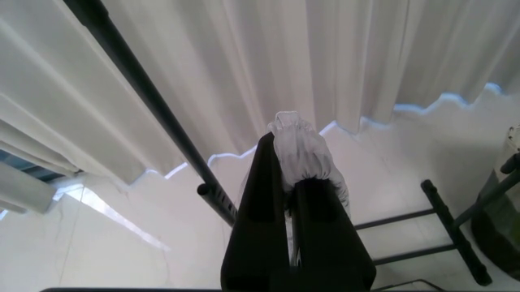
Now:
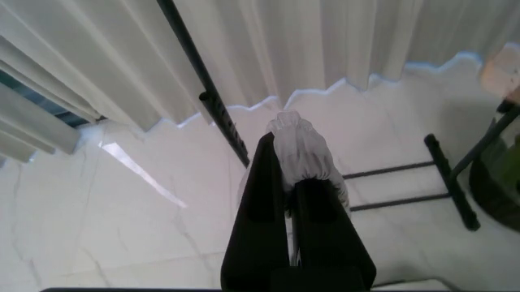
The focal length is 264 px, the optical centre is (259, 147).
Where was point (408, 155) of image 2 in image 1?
[406, 202]
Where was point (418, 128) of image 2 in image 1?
[414, 173]
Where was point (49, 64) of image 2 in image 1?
[21, 123]
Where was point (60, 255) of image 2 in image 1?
out of view
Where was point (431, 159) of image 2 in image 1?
[430, 207]
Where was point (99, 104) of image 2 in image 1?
[78, 160]
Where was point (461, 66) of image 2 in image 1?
[446, 106]
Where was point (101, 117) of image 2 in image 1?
[80, 170]
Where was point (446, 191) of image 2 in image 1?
[450, 242]
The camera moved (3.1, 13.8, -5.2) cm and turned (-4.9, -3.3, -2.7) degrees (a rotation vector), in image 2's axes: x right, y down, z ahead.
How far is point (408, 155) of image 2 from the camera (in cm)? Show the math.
Same point in image 1: (406, 202)
Lens distortion: small
Corrected for the turn = (406, 202) rotated by (4.9, 3.3, 2.7) degrees = (422, 188)
Shift in y = 188 − 155 = 33 px
Pixels from centre = 188 − 147 = 41 px
Depth = (focal length × move down − pixels from centre × move ahead) / shift = (264 × 13.8 − 41 × (-5.2)) / 33 = (3643.2 − (-213.2)) / 33 = 3856.4 / 33 = 116.9 cm
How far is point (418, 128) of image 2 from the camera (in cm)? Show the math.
Same point in image 1: (414, 173)
Lens distortion: small
Corrected for the turn = (414, 173) rotated by (4.9, 3.3, 2.7) degrees = (433, 159)
Shift in y = 159 − 128 = 31 px
Pixels from centre = 159 − 147 = 12 px
Depth = (focal length × move down − pixels from centre × move ahead) / shift = (264 × 13.8 − 12 × (-5.2)) / 31 = (3643.2 − (-62.4)) / 31 = 3705.6 / 31 = 119.5 cm
